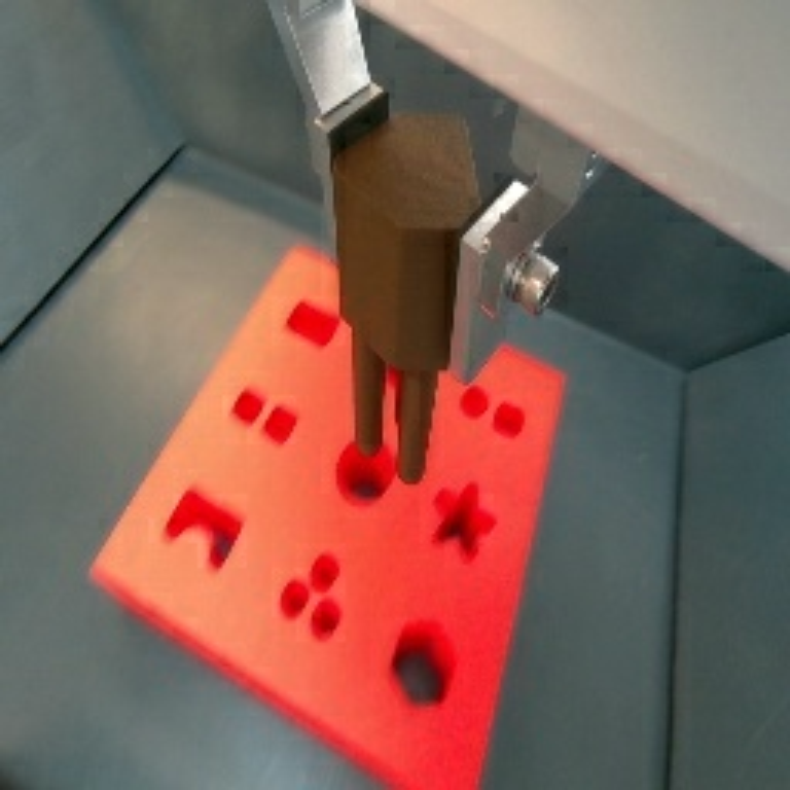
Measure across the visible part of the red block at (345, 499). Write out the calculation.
Actual size ≈ 22.5 cm
Edge pixels: (193, 406), (517, 604)
Apparent size = √((517 - 193)² + (604 - 406)²) = 380 px
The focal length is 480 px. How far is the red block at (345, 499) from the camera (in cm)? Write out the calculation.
Depth = focal length × actual size / apparent size = 480 × 22.5 / 380 = 28.4 cm
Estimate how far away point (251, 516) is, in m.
0.29
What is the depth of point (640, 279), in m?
0.40
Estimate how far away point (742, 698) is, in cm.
27.7
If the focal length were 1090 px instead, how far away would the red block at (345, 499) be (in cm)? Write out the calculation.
Depth = focal length × actual size / apparent size = 1090 × 22.5 / 380 = 64.5 cm
